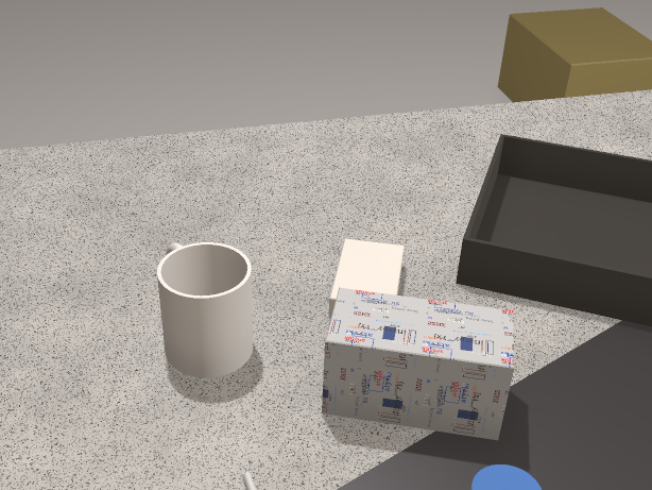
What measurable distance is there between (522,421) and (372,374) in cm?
12.7

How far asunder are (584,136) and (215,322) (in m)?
0.585

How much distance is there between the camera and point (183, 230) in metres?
0.840

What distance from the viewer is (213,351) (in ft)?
2.155

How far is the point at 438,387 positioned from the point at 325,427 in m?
0.091

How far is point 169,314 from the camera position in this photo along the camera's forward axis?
2.124 feet

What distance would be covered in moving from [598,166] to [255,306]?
0.403m

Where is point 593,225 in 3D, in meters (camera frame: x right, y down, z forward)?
(0.268, -0.019, 0.864)

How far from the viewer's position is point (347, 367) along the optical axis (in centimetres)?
61.1

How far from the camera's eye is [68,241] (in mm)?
817

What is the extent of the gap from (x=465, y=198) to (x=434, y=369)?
34.5 cm

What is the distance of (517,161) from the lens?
0.927 meters

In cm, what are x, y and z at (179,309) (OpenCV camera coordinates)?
(-10.9, 4.8, 63.6)

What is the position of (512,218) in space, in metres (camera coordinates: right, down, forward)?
(0.189, -0.027, 0.870)

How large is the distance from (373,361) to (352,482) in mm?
84

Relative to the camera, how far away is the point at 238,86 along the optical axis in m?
2.911

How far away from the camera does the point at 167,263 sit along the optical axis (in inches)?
26.24

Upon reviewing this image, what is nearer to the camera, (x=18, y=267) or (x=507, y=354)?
(x=507, y=354)

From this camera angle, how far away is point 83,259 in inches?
31.25
